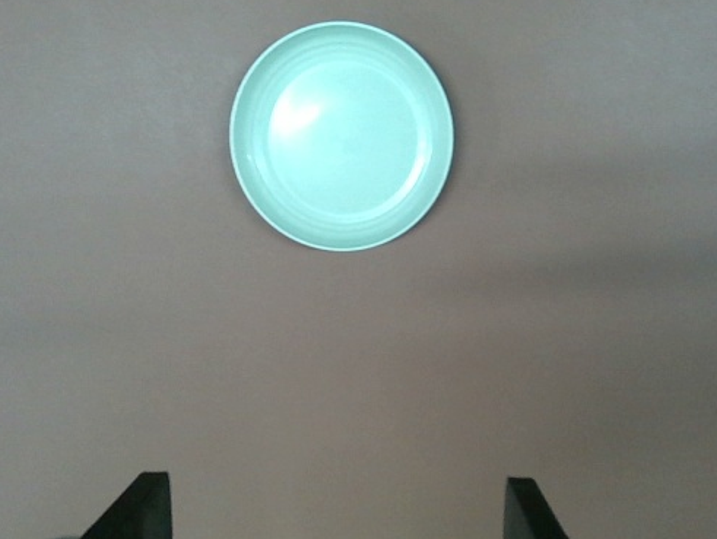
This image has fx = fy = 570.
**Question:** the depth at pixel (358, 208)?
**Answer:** The range from the camera to pixel (358, 208) is 54.2 centimeters.

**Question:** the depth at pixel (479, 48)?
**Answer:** The range from the camera to pixel (479, 48) is 51.0 centimeters.

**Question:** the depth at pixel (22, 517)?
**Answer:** The range from the camera to pixel (22, 517) is 64.8 centimeters.

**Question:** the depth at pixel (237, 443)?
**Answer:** The range from the camera to pixel (237, 443) is 61.5 centimeters.

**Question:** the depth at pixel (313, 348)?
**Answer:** The range from the camera to pixel (313, 348) is 58.5 centimeters.

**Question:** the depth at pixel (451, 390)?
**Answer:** The range from the camera to pixel (451, 390) is 59.1 centimeters.

